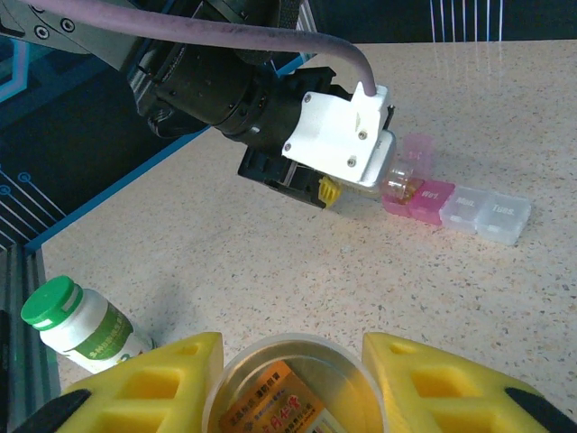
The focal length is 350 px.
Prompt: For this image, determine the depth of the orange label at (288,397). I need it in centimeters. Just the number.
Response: 7.3

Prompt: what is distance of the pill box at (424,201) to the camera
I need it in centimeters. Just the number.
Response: 30.8

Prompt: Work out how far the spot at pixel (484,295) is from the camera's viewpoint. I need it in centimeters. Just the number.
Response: 25.1

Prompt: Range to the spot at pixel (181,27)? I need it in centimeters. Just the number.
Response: 11.7

